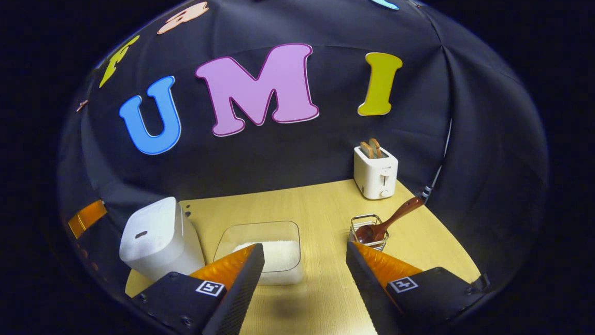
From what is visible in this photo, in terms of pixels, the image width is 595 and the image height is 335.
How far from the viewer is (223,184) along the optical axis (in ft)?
2.146

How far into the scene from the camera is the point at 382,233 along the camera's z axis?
28.9 cm

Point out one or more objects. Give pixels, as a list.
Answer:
- wire chopstick holder [376,246]

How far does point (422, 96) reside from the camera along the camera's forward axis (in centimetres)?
48.4

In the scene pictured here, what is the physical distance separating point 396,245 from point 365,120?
0.491m

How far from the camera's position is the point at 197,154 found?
53.9 cm

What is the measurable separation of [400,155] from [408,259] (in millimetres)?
513

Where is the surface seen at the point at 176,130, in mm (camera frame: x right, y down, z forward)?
(-419, -152, 460)

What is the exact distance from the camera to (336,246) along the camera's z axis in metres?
0.390

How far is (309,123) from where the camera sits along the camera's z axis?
54.3cm

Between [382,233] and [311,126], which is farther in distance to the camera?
[311,126]

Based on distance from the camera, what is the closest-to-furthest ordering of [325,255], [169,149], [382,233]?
[382,233]
[325,255]
[169,149]

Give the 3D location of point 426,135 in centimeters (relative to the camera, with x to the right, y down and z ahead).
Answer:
(55.6, -16.9, 55.1)

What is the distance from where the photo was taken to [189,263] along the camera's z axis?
0.881 ft

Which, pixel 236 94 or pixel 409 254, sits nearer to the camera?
pixel 409 254

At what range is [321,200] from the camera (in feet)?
2.007

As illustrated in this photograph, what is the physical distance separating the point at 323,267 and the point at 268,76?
1.946 feet

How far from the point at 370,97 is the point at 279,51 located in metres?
0.357
